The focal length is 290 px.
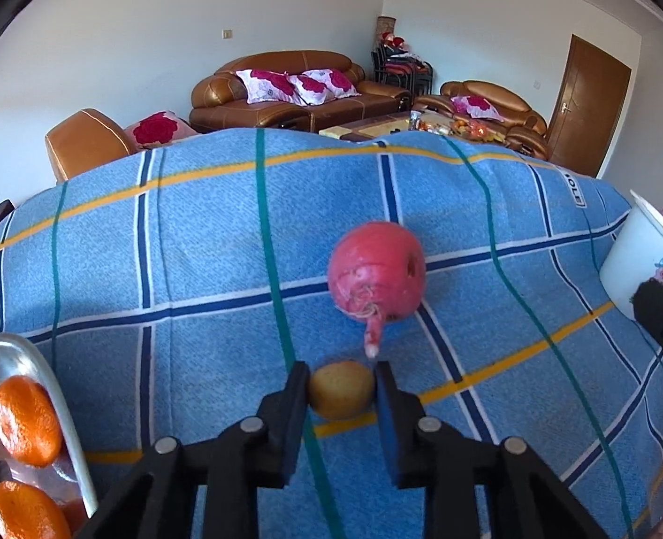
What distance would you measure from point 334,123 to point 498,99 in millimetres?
2153

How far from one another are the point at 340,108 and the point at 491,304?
7.695 feet

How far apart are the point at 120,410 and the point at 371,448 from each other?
0.401 ft

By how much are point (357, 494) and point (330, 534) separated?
2.1 cm

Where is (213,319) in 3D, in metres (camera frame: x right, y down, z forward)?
(-0.064, 0.026, 0.145)

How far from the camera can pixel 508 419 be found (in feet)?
0.35

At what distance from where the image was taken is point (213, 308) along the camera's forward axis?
0.15m

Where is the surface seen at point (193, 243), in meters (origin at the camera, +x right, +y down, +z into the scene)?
(-0.079, -0.016, 0.152)

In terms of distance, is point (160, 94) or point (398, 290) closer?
point (398, 290)

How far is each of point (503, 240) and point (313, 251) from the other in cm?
14.4

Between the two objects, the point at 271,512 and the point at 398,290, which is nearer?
the point at 271,512

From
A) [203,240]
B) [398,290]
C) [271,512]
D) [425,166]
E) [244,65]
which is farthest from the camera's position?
[244,65]

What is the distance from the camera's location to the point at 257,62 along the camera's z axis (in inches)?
76.92

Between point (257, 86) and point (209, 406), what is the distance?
225.5 cm

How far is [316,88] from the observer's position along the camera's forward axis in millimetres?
2055

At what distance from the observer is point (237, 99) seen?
6.013 ft

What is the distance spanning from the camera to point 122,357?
0.12 m

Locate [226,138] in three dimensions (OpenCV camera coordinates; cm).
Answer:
(-7.0, -8.9, 16.9)

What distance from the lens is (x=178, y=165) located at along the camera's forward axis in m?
0.16

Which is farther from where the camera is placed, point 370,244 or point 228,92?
point 228,92

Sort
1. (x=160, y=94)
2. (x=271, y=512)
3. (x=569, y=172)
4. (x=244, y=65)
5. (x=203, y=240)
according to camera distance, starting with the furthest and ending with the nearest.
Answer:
(x=244, y=65) → (x=160, y=94) → (x=569, y=172) → (x=203, y=240) → (x=271, y=512)

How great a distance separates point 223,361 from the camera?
129 millimetres

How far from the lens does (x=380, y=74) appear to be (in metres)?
3.11
